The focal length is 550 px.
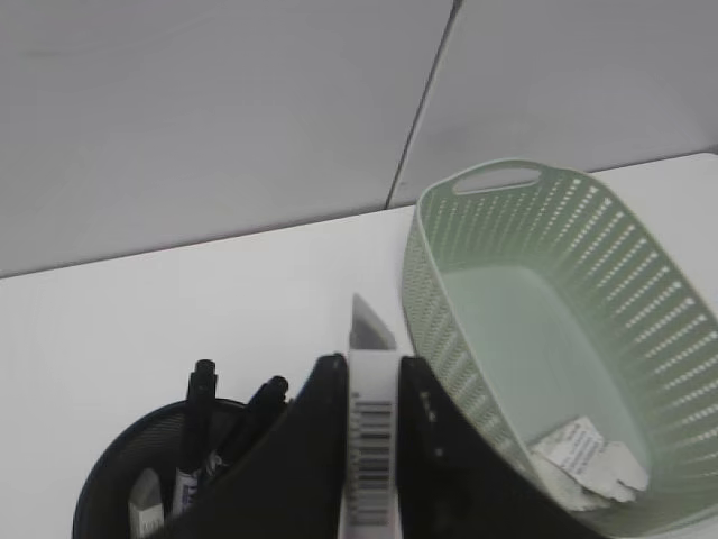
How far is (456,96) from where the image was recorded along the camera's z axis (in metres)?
0.35

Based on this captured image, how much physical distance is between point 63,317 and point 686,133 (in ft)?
1.74

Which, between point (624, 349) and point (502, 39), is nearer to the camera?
point (502, 39)

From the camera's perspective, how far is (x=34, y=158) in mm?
279

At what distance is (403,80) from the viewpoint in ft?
1.07

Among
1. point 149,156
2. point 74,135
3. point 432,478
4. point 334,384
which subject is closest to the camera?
point 432,478

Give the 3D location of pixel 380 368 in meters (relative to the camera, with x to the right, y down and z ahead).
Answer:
(0.004, 0.023, 0.105)

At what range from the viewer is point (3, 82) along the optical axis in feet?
0.79

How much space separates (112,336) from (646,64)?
0.41 m

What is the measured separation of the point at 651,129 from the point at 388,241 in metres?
0.26

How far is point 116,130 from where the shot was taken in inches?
11.14

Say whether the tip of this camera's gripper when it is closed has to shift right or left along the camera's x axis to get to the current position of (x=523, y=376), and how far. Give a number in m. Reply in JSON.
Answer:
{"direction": "right", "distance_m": 0.105}

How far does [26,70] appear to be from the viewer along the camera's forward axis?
0.790 feet

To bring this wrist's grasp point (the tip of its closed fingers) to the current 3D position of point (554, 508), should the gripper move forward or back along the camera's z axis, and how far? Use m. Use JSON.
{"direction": "back", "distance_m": 0.054}

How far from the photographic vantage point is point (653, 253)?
1.108ft

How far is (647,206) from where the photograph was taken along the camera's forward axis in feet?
1.60

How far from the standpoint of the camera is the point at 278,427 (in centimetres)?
8.8

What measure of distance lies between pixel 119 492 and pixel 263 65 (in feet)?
0.67

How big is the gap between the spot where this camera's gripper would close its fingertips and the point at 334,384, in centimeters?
2.1

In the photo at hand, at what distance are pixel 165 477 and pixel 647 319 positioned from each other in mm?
289

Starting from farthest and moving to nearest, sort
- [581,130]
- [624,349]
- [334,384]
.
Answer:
[581,130], [624,349], [334,384]

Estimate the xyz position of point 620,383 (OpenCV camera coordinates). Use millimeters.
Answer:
(172, 88, 365)

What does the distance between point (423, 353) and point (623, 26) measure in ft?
0.81

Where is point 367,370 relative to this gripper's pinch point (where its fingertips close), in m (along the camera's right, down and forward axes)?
(-0.001, -0.009, -0.015)

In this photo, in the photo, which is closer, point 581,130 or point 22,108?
point 22,108

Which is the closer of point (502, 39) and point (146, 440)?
point (146, 440)

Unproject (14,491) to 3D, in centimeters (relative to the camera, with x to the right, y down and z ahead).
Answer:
(-17.1, 12.0, 27.5)
